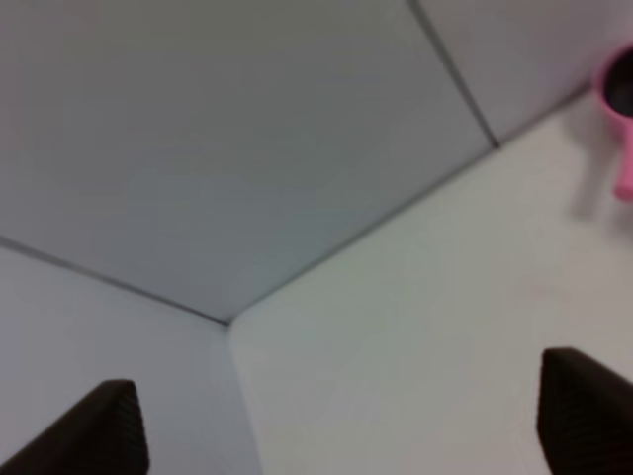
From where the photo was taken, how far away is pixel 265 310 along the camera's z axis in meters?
0.809

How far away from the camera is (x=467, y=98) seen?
0.657 metres

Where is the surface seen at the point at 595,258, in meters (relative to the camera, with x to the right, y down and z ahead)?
(0.279, 0.018, 0.616)

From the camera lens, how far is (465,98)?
2.152ft

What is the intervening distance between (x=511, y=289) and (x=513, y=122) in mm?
201

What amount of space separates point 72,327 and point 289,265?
0.275 m

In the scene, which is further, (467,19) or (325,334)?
(325,334)

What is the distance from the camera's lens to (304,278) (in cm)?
79.7

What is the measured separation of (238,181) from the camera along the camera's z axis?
0.654 m

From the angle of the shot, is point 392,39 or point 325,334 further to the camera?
point 325,334

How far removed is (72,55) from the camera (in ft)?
1.631

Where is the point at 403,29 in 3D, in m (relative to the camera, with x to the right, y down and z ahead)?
(0.076, -0.199, 0.567)

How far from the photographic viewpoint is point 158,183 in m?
0.625

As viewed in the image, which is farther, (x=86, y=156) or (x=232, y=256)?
(x=232, y=256)

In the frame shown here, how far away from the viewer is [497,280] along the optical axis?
65.9 centimetres

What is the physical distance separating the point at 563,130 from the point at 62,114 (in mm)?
531

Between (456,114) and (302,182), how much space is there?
188 mm

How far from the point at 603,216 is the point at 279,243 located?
0.370 m

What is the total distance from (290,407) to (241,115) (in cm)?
35.3

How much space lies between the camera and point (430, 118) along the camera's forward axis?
66.5 centimetres

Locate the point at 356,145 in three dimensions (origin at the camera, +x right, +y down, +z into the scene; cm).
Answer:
(3.8, -10.6, 66.5)
